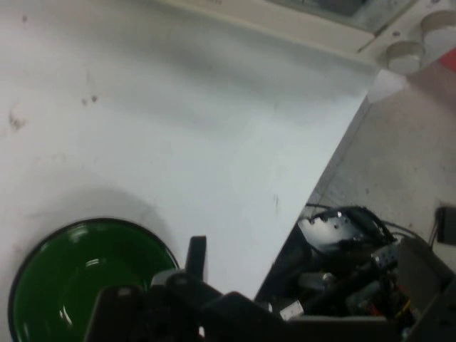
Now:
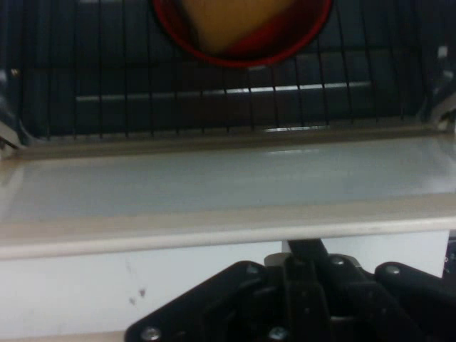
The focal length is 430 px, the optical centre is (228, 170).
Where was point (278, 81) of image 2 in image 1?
out of view
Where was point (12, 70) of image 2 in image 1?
out of view
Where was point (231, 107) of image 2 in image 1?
out of view
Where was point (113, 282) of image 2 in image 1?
[72, 81]
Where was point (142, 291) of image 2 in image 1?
[94, 96]
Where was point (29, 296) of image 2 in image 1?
out of view
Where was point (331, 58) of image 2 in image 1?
out of view
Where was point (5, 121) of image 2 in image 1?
out of view
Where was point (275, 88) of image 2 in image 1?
out of view
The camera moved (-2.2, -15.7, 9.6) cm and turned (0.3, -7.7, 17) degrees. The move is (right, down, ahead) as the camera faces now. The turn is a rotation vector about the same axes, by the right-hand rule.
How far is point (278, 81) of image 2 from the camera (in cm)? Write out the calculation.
Match in image 1: out of view, so can't triangulate
Depth by eye: about 44.3 cm
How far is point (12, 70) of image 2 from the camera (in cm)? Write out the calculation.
Match in image 1: out of view, so can't triangulate
Depth by eye: about 38.3 cm
